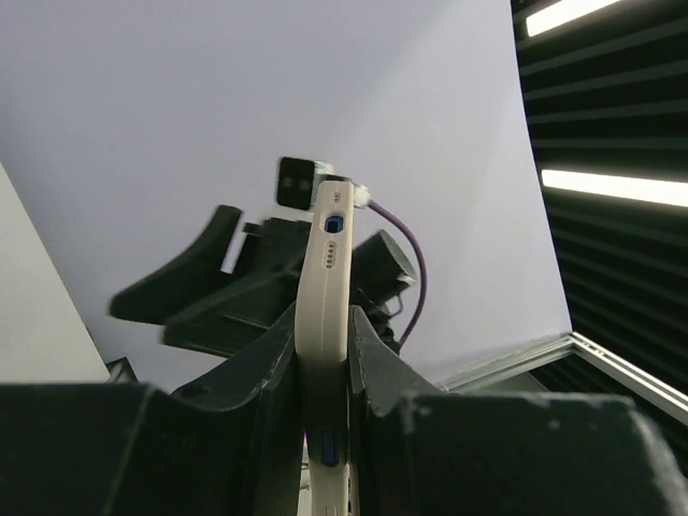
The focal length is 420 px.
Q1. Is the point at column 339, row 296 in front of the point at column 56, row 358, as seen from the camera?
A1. Yes.

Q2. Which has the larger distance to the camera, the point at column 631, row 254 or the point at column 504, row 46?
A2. point at column 631, row 254

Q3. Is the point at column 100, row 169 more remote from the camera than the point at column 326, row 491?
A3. Yes.

